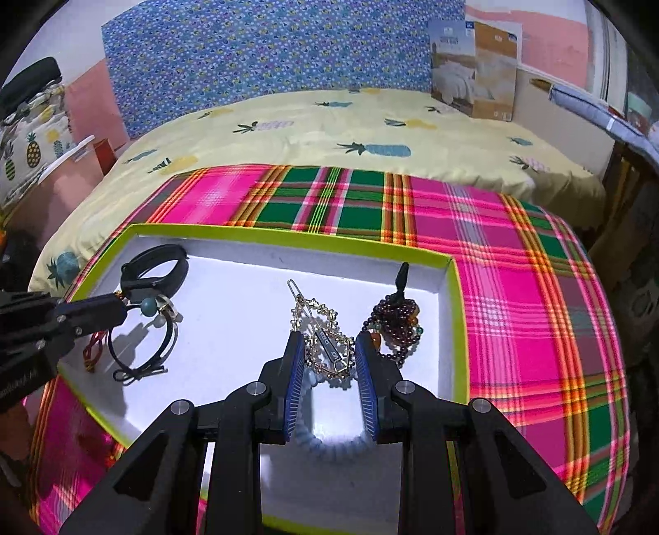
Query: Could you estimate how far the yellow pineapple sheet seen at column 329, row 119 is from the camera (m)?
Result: 0.710 m
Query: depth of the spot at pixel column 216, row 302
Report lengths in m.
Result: 0.164 m
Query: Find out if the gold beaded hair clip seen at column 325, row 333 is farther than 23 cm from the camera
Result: no
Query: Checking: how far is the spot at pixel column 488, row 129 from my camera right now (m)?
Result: 0.747 m
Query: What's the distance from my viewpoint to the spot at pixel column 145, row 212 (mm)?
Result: 260 mm
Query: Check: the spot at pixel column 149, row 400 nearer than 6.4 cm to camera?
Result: no
